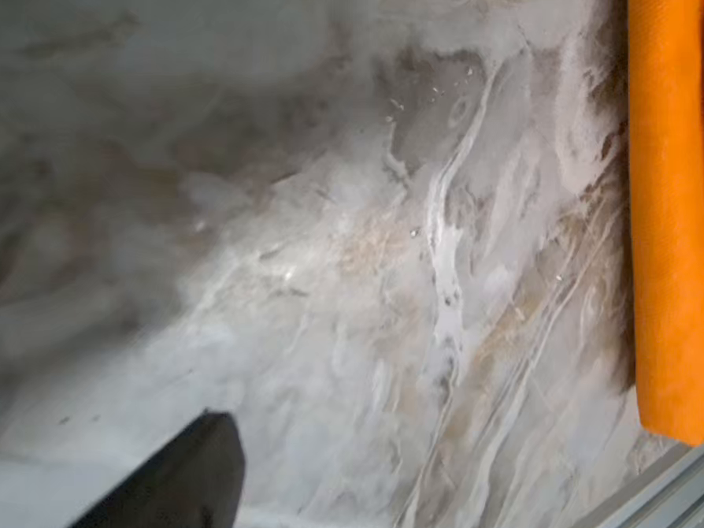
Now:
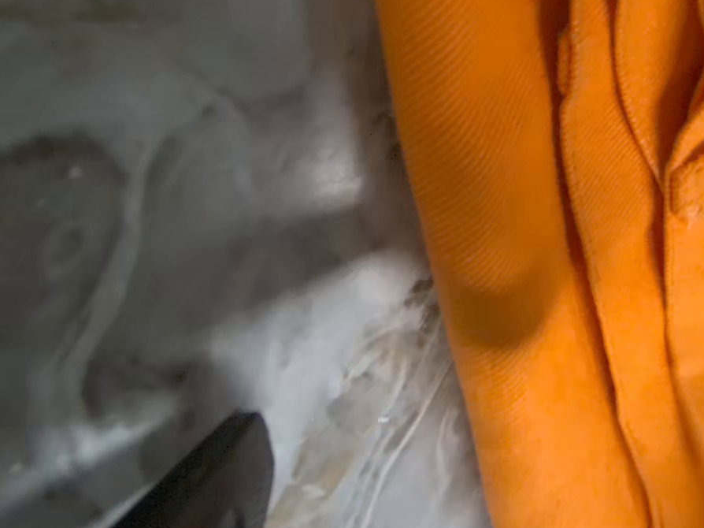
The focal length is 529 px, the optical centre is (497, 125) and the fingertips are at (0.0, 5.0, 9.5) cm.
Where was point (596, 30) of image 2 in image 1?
out of view
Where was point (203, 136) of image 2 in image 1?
[517, 65]
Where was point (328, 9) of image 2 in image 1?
[575, 7]
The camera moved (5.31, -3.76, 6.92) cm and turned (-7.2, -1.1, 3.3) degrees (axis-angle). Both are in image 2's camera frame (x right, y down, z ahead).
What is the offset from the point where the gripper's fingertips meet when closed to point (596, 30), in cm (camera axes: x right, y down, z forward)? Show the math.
Match in image 1: out of view, so can't triangulate
Depth ~ 9.7 cm
Right of the camera = (x - centre x) * depth / focal length = (596 - 497) * 9.7 / 529 = 1.8 cm
Down from the camera = (y - centre y) * depth / focal length = (30 - 125) * 9.7 / 529 = -1.7 cm
From the fingertips = (right, down, depth) - fingertips = (1.8, -1.7, 9.7) - (0.0, 5.0, 9.5) = (1.8, -6.7, 0.2) cm
Would the fingertips close on that exact spot? no
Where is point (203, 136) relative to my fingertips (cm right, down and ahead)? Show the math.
Match in image 1: (517, 65)
Lens distortion: small
Corrected for the turn = (517, 65) rotated by (7.2, 1.1, -3.3) degrees = (522, -5)
Shift in x = 522 - 203 = 319 px
Pixels from centre = 522 - 497 = 25 px
Depth = (focal length * move right - pixels from centre * move ahead) / shift = (529 * 5.31 - 25 * 6.92) / 319 = (2808.99 - 173) / 319 = 2635.99 / 319 = 8.3 cm
Right of the camera = (x - centre x) * depth / focal length = (203 - 497) * 8.3 / 529 = -4.6 cm
Down from the camera = (y - centre y) * depth / focal length = (136 - 125) * 8.3 / 529 = 0.2 cm
From the fingertips = (right, down, depth) - fingertips = (-4.6, 0.2, 8.3) - (0.0, 5.0, 9.5) = (-4.6, -4.8, -1.2) cm
Would the fingertips close on that exact spot? no
